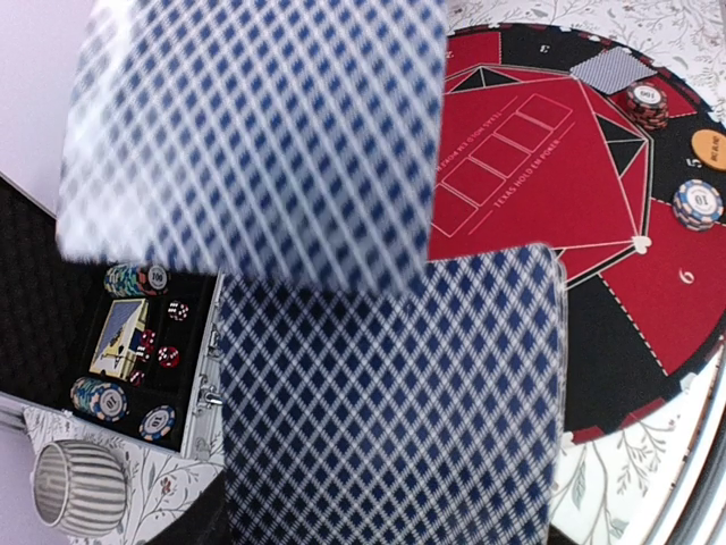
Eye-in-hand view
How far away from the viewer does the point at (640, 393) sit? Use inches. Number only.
7.6
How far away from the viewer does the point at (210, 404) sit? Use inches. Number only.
11.2
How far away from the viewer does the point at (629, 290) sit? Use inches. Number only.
8.9
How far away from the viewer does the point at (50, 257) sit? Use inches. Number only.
13.1
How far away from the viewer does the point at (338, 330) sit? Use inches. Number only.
2.5
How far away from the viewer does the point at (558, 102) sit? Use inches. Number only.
12.7
